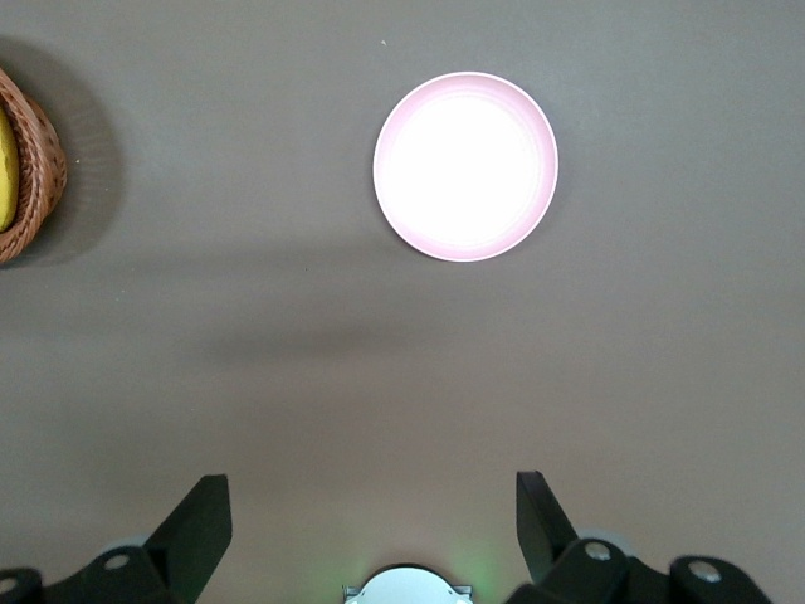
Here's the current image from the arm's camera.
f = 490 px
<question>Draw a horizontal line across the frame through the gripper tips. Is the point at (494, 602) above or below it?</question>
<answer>below</answer>
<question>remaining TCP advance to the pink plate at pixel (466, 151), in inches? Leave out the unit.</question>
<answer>15.3</answer>
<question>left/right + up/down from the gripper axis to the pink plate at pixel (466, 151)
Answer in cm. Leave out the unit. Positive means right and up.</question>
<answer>(8.1, 18.2)</answer>
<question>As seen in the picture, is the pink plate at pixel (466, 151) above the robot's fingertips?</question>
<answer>yes</answer>
